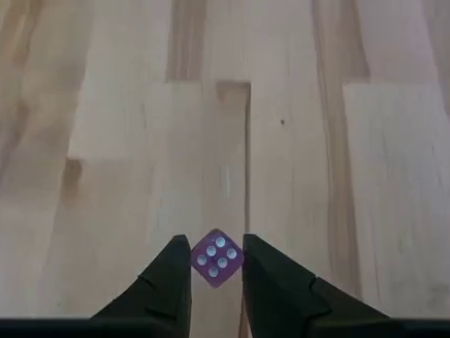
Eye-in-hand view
Judging by the image, how wide do you think the small purple die is? Measure in mm. Roughly is fine. Probably around 14 mm.
Estimate the distance between the camera and the small purple die. Measure in mm. Roughly is fine. Roughly 102 mm from the viewpoint.
